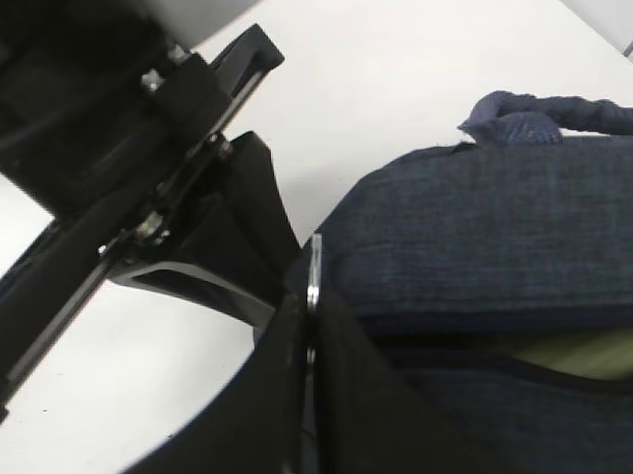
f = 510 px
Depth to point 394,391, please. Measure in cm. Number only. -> 7.9
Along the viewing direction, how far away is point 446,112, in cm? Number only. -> 43.1
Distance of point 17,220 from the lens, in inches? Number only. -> 13.3
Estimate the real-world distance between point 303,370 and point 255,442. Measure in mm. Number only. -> 27
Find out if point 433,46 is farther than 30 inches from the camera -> no
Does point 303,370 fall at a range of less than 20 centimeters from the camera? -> yes
